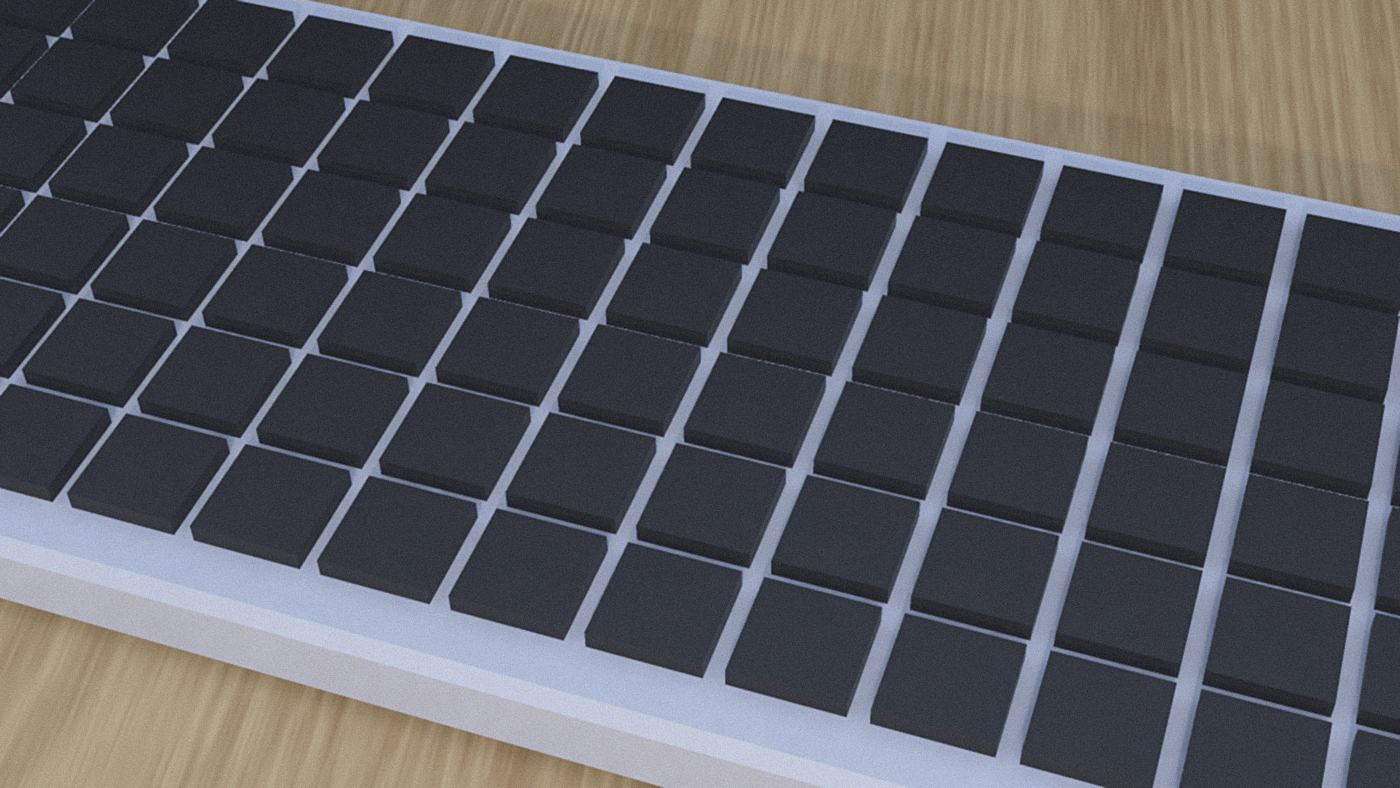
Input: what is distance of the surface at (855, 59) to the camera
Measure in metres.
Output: 0.38 m
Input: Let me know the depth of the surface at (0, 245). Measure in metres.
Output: 0.32 m
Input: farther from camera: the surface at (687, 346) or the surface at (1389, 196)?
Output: The surface at (1389, 196)
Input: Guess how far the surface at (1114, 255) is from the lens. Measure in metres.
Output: 0.32 m
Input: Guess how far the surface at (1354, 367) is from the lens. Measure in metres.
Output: 0.30 m
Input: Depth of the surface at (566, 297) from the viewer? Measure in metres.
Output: 0.31 m
